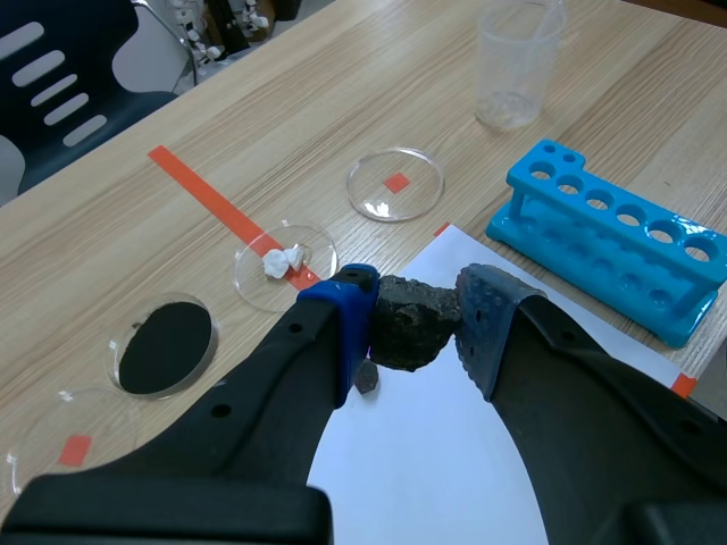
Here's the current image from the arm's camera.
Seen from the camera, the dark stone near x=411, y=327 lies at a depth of 12.1 cm.
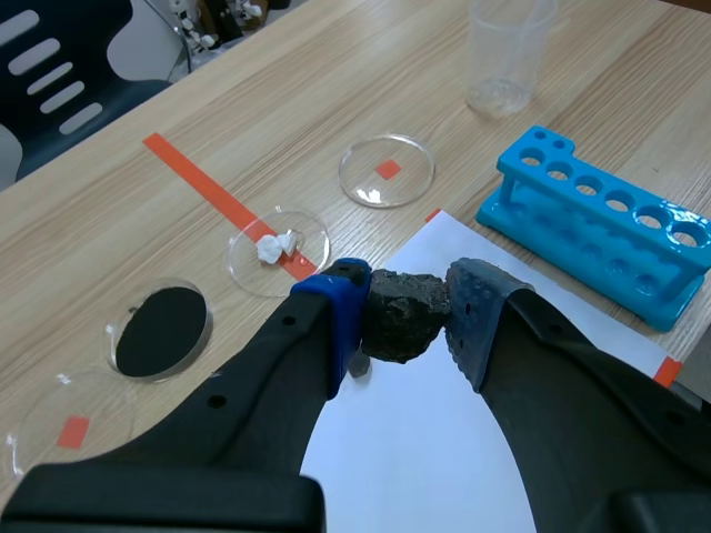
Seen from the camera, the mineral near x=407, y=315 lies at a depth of 11.7 cm.
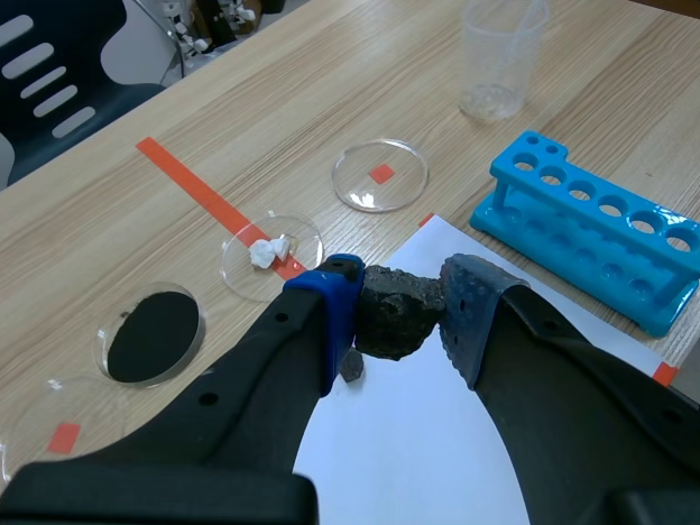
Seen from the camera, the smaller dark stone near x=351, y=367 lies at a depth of 31.1 cm.
